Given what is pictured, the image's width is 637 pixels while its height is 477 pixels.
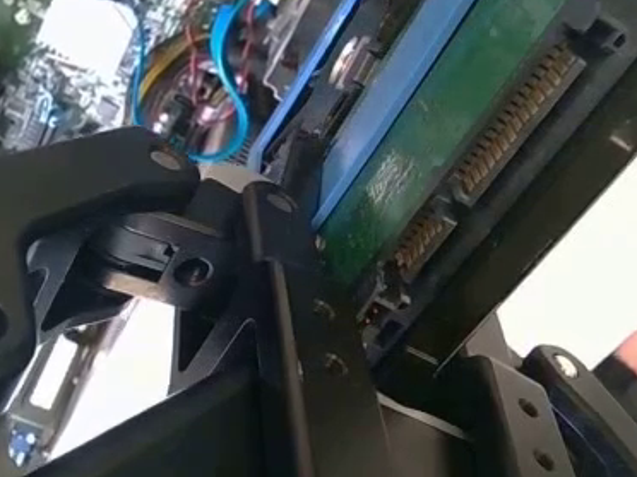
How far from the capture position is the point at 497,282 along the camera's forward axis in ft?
0.34

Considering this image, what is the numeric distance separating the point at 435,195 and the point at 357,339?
2.7 centimetres

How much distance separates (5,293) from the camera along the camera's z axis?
0.235 feet

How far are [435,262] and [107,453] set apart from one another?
0.06 meters

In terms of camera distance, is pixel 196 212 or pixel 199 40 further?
pixel 199 40

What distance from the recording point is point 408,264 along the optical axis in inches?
4.25

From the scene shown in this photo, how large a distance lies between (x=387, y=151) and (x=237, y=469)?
66 mm

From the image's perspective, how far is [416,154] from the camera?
111 mm

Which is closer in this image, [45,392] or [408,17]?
[408,17]

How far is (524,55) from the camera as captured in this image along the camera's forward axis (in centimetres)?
9.3

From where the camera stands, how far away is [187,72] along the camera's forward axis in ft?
1.13

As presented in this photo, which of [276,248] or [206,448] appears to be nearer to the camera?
[206,448]

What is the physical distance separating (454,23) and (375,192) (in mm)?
31

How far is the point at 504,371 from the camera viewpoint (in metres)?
0.10

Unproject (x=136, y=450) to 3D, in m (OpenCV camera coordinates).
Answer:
(-0.018, 0.021, 0.069)

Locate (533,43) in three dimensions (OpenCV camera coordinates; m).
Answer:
(0.030, -0.027, 0.092)

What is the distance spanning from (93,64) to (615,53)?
350 millimetres

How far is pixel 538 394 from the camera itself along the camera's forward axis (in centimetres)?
10.3

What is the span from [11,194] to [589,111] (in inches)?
2.99

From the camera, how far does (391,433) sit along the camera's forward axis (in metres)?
0.09

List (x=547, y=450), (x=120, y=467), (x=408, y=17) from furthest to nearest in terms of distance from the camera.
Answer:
1. (x=408, y=17)
2. (x=547, y=450)
3. (x=120, y=467)

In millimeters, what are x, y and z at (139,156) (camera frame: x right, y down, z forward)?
(-28, -13, 106)

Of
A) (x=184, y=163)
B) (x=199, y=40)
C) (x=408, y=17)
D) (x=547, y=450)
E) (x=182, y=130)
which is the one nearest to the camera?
(x=547, y=450)
